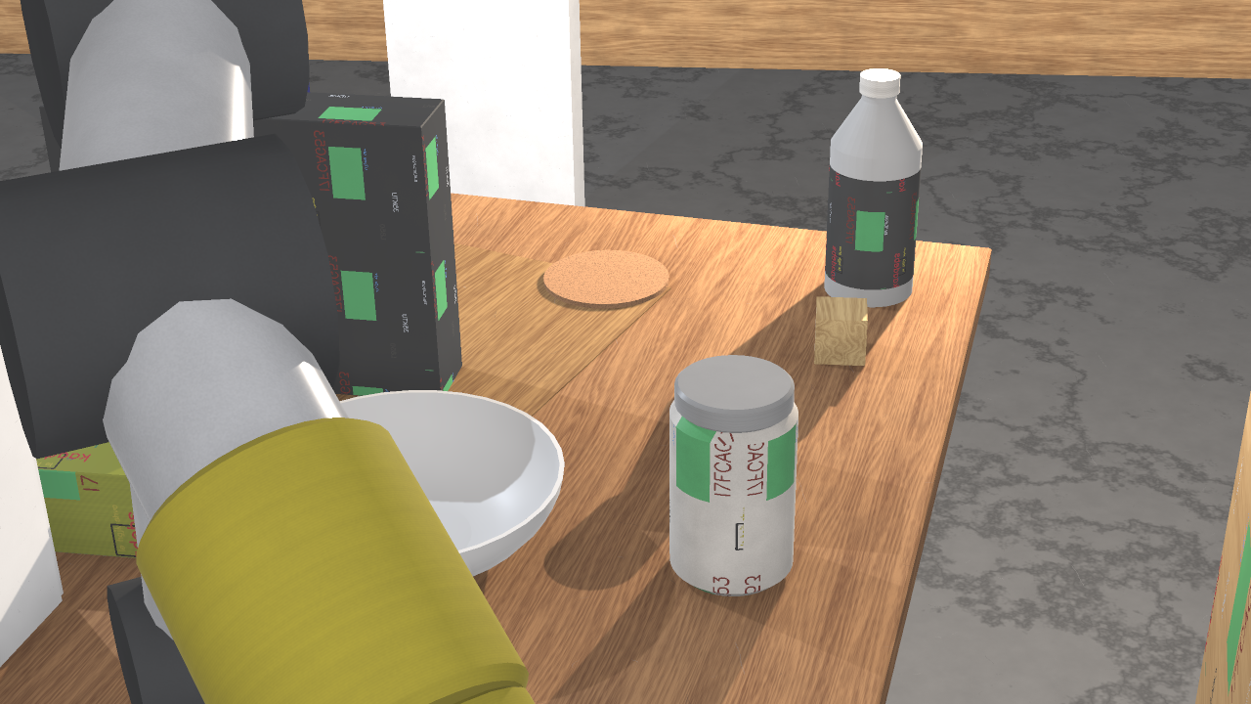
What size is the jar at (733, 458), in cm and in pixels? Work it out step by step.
Real span ≈ 14.0 cm
Edges: (733, 355), (733, 595)
Span in the image = 595 - 355 = 240 px
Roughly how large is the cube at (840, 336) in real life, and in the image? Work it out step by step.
Real span ≈ 4.9 cm
Edges: (840, 363), (842, 297)
Span in the image = √((842 - 840)² + (363 - 297)²) = 66 px
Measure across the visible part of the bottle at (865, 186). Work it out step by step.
Real span ≈ 6.8 cm
Edges: (829, 184), (918, 190)
Span in the image = √((918 - 829)² + (190 - 184)²) = 89 px
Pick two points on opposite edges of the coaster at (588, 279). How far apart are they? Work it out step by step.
Real span ≈ 10.0 cm
Edges: (543, 279), (668, 279)
Span in the image = 668 - 543 = 125 px
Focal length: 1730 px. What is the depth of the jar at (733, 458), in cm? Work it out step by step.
Depth = focal length · real span / span in the image = 1730 · 14.0 / 240 = 100.9 cm
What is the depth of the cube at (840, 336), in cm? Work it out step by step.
Depth = focal length · real span / span in the image = 1730 · 4.9 / 66 = 128.4 cm
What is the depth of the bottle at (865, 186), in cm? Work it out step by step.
Depth = focal length · real span / span in the image = 1730 · 6.8 / 89 = 132.2 cm
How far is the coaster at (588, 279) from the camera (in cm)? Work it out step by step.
Depth = focal length · real span / span in the image = 1730 · 10.0 / 125 = 138.4 cm
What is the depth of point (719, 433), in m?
0.961
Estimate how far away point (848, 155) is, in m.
1.296
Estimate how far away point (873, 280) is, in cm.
133.4
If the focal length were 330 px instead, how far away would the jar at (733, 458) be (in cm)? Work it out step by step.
Depth = focal length · real span / span in the image = 330 · 14.0 / 240 = 19.2 cm
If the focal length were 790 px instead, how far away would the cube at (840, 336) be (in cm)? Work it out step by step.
Depth = focal length · real span / span in the image = 790 · 4.9 / 66 = 58.7 cm
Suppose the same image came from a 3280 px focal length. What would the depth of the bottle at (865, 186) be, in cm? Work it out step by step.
Depth = focal length · real span / span in the image = 3280 · 6.8 / 89 = 250.6 cm
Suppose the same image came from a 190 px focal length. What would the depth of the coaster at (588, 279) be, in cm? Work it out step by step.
Depth = focal length · real span / span in the image = 190 · 10.0 / 125 = 15.2 cm
